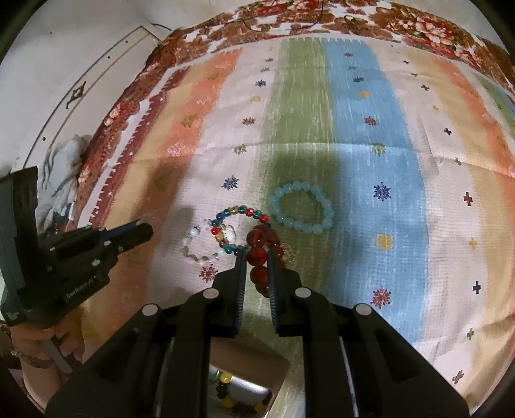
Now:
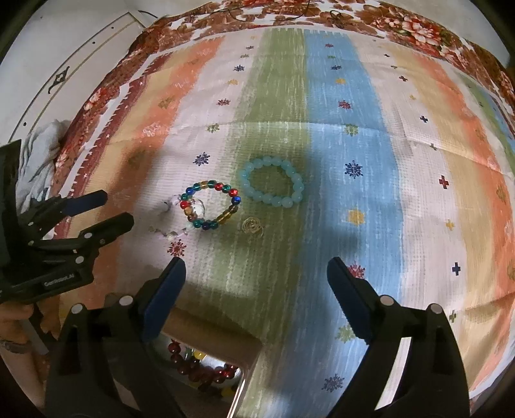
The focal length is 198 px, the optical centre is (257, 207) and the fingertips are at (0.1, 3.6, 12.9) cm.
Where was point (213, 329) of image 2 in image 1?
[243, 351]
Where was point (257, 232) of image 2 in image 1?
[288, 258]
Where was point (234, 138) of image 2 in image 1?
[262, 161]
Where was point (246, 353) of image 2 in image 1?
[274, 373]
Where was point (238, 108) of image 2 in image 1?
[263, 127]
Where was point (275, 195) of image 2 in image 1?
[306, 221]
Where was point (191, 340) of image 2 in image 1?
[222, 362]
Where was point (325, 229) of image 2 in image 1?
[355, 256]
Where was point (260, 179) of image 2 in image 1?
[290, 205]
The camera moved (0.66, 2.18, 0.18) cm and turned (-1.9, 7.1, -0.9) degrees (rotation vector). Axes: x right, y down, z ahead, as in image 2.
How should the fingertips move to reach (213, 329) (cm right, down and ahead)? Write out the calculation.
In image 1: (243, 351)
Lens distortion: too large to triangulate
Depth by eye ≈ 16.0 cm
Right of the camera ≈ -4.2 cm
Down from the camera ≈ 11.7 cm
From the fingertips = (right, down, depth) - fingertips = (-4.2, 11.7, 16.0) - (0.1, 3.6, 12.9) = (-4.3, 8.1, 3.1) cm
Is that point where the fingertips would close? no
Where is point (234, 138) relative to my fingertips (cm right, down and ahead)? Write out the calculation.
In image 1: (262, 161)
Lens distortion: too large to triangulate
Depth by eye ≈ 25.1 cm
Right of the camera ≈ -3.0 cm
Down from the camera ≈ -9.2 cm
From the fingertips = (right, down, depth) - fingertips = (-3.0, -9.2, 25.1) - (0.1, 3.6, 12.9) = (-3.1, -12.8, 12.2) cm
Is that point where the fingertips would close? no
